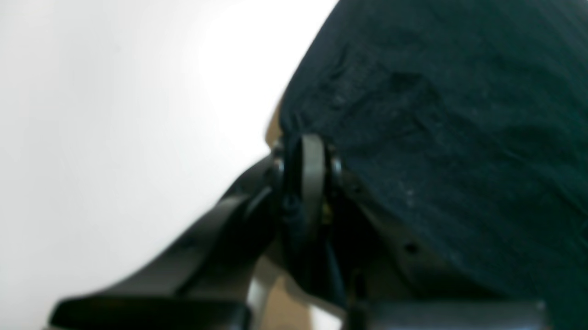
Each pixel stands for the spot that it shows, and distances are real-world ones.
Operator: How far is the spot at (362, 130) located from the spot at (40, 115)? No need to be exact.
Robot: 149 mm
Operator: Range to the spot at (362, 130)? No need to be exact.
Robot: 133 mm
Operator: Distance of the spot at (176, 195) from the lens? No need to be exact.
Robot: 108 mm
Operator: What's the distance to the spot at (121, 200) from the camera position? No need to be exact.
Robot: 105 mm
